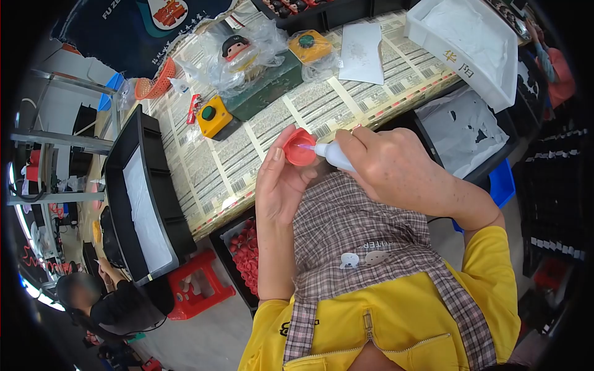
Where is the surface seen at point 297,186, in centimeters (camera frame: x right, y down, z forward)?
(-0.7, 0.1, 30.3)

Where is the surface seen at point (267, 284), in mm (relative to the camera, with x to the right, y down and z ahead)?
(-70, 199, 344)

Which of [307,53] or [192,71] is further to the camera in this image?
[192,71]

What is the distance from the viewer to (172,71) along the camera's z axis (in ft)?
1.343

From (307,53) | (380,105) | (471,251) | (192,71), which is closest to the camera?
(471,251)

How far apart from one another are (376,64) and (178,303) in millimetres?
1428

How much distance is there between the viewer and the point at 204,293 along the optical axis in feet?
4.453

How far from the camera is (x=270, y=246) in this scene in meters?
0.299

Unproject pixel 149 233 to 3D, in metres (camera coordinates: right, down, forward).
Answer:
(-0.464, 0.146, 0.431)

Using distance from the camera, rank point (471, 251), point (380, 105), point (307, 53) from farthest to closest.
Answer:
point (380, 105)
point (307, 53)
point (471, 251)

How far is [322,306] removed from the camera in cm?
23.4

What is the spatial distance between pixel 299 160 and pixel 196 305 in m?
1.192

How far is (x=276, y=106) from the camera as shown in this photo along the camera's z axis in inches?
14.17

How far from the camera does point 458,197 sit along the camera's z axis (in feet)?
0.536

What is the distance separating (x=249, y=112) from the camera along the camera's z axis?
1.150ft

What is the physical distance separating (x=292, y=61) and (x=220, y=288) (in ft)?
4.677

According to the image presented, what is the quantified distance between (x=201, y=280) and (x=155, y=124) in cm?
146.4

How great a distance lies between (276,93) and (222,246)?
0.861 metres

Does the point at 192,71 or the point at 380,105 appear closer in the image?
the point at 380,105

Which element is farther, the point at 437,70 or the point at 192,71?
the point at 192,71

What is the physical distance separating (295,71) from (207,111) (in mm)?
182

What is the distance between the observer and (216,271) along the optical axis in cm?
121.2

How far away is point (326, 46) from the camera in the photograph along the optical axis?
27.8 centimetres
